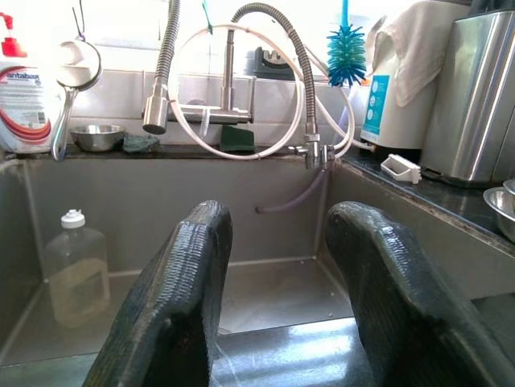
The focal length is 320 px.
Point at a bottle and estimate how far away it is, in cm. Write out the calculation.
Pixel: (76, 265)
Opposite edges: (71, 210), (79, 325)
Apparent size = √((79 - 71)² + (325 - 210)²) = 115 px
Actual size ≈ 17.1 cm
Depth = focal length × actual size / apparent size = 320 × 17.1 / 115 = 47.6 cm
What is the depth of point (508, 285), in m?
0.30
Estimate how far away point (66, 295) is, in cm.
45.8
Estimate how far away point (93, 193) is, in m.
0.53
